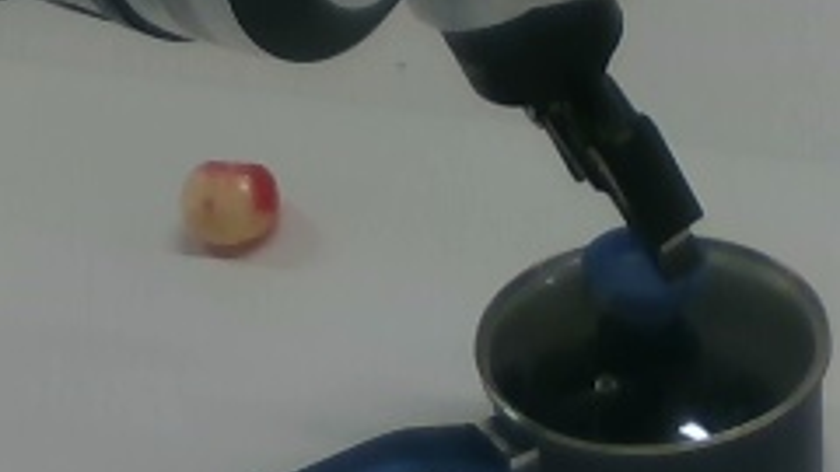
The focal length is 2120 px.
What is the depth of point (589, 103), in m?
0.916
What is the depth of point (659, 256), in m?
0.961
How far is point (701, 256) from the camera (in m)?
0.960
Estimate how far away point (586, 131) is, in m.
0.920
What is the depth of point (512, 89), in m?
0.910
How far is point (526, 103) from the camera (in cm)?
91.5
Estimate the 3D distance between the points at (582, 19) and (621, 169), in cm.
6.6
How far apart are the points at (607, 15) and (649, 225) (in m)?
0.092
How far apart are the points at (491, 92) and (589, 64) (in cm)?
4.4
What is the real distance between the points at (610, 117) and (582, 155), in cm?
3.1
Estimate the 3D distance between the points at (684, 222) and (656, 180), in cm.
2.7
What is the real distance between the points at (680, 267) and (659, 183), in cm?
6.5
